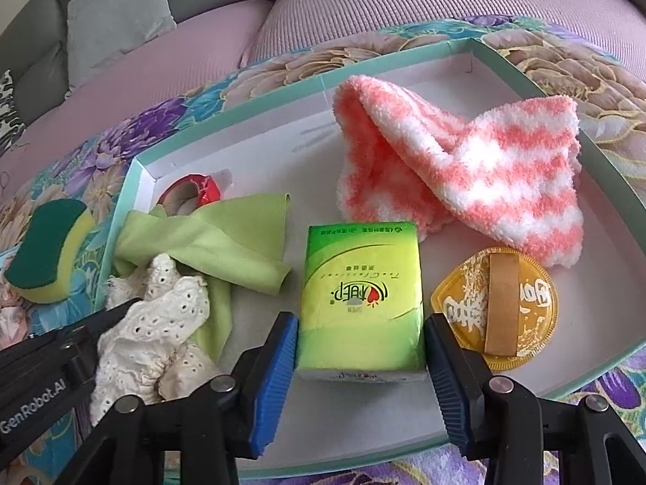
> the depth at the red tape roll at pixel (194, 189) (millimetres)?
212 millimetres
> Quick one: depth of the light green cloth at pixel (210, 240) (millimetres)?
154 millimetres
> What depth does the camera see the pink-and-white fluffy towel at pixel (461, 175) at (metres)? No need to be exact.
0.13 metres
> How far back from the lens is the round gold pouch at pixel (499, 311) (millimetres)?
118 millimetres
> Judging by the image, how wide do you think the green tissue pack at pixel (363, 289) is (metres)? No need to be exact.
0.05 metres
